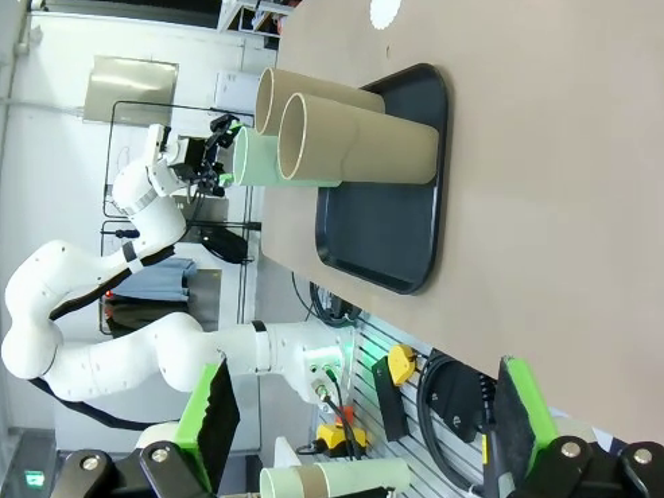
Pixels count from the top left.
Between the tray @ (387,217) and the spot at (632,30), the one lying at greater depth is the tray @ (387,217).
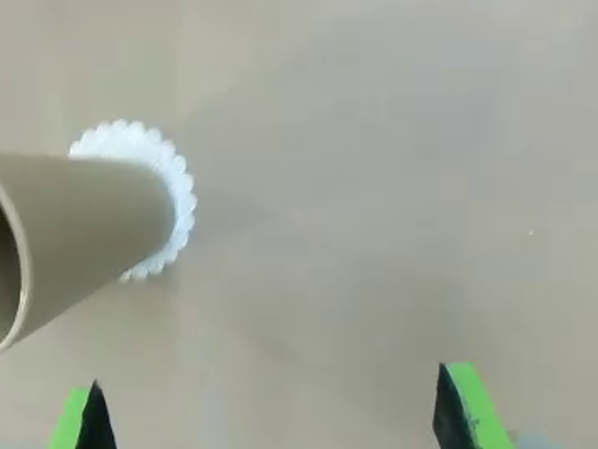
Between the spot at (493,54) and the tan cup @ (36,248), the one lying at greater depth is the spot at (493,54).
